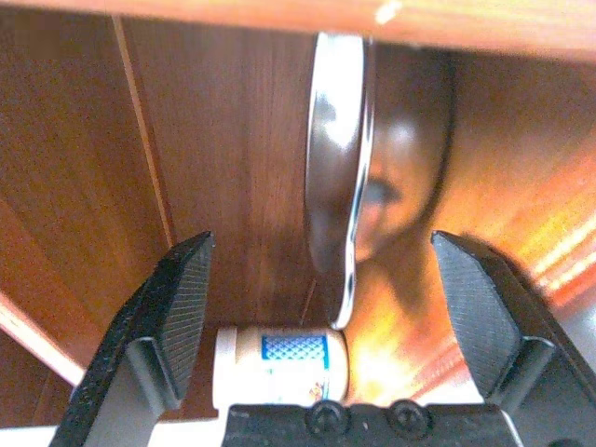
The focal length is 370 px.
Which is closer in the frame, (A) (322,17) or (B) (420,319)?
(A) (322,17)

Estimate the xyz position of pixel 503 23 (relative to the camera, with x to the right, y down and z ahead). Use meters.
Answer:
(0.035, -0.033, 0.060)

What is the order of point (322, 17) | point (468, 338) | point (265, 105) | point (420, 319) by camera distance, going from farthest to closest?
point (265, 105) > point (420, 319) > point (468, 338) > point (322, 17)

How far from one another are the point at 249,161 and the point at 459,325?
187 mm

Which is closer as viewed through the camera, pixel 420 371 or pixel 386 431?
pixel 386 431

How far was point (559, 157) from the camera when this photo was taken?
0.258ft

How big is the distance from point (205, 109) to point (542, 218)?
186 mm

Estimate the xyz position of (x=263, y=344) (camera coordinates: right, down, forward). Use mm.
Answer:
(-20, 81, 245)

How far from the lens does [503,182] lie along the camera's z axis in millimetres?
90

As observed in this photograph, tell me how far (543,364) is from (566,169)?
0.041 m

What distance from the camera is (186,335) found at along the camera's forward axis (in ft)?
0.270

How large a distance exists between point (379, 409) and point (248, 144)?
201 millimetres

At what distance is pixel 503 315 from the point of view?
7.3 cm

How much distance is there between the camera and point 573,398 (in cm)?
6.3

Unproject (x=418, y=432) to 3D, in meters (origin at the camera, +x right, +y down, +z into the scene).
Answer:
(0.021, 0.035, 0.060)

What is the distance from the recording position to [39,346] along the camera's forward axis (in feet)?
0.425

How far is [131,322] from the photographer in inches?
2.78

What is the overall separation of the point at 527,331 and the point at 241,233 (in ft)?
0.815

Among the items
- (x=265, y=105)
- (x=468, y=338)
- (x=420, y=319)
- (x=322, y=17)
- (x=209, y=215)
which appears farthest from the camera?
(x=209, y=215)

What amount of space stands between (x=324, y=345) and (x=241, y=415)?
7.58 inches

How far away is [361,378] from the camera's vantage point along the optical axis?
22.6cm

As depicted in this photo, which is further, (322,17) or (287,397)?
(287,397)

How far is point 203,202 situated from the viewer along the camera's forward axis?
27.5 centimetres
